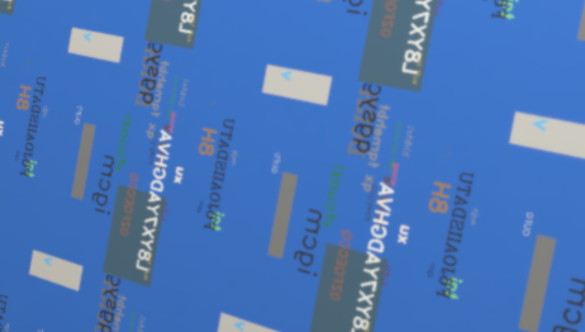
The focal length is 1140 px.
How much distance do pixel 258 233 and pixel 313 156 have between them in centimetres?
2.5

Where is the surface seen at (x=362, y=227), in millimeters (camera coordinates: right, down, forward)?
(17, 15, 278)

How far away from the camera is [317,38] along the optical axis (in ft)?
0.931

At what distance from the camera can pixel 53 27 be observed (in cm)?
32.3

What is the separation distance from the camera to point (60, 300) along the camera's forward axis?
12.66 inches

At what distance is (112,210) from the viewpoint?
313mm

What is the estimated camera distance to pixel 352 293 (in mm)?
279

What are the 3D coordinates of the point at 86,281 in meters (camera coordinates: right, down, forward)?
(-0.057, 0.032, 0.317)

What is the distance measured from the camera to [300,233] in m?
0.286

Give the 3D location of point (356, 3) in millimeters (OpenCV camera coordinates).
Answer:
(16, -40, 279)

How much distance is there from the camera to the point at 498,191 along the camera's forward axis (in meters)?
0.262

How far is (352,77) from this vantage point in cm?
27.9

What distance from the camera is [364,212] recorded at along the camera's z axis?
0.911 ft
